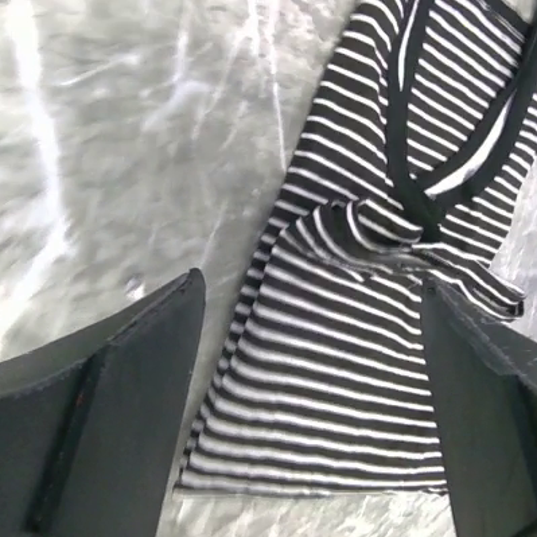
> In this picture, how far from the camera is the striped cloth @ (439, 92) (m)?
0.331
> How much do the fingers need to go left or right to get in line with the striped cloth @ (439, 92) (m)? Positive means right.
+0.071
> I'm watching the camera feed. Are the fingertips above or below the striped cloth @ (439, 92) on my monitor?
below
